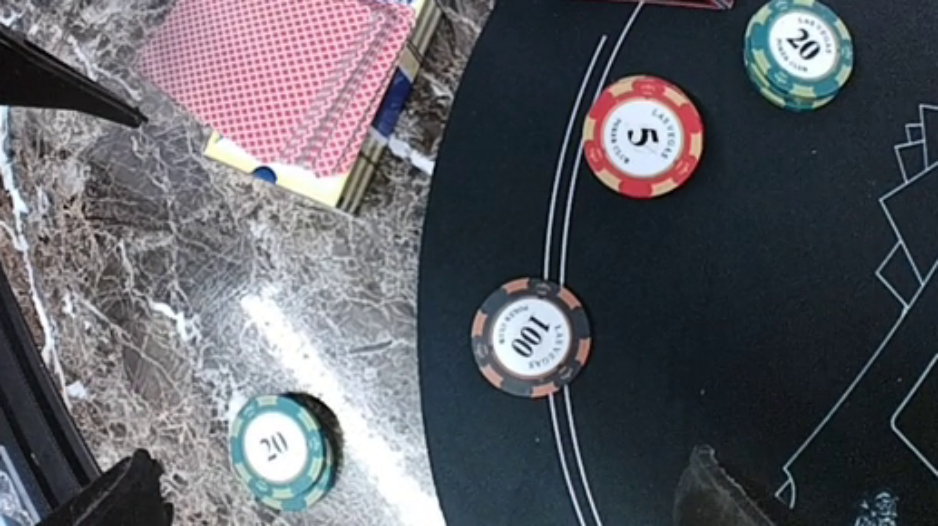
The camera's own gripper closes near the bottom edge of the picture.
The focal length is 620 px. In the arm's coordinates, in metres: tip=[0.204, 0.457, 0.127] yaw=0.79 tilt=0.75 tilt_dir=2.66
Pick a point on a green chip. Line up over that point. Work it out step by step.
Green chip: at (797, 44)
Where the gripper would land: (511, 423)
Error right in the picture ~ 0.110 m
Error up in the picture ~ 0.122 m
Picture right, in the arm's axes = (cos(yaw), sin(yaw)) = (cos(0.79), sin(0.79)) = (0.704, 0.710)
Picture up, in the arm's axes = (-sin(yaw), cos(yaw)) = (-0.710, 0.704)
Move = error right * picture right + error up * picture up = 0.110 * (0.704, 0.710) + 0.122 * (-0.710, 0.704) = (-0.009, 0.164) m
Goal = tip + move = (0.204, 0.457) + (-0.009, 0.164) = (0.195, 0.621) m
Distance to move = sqrt((-0.009)**2 + 0.164**2) = 0.164 m
Lined up to begin with (within 0.02 m)? 0.164 >= 0.02, so no
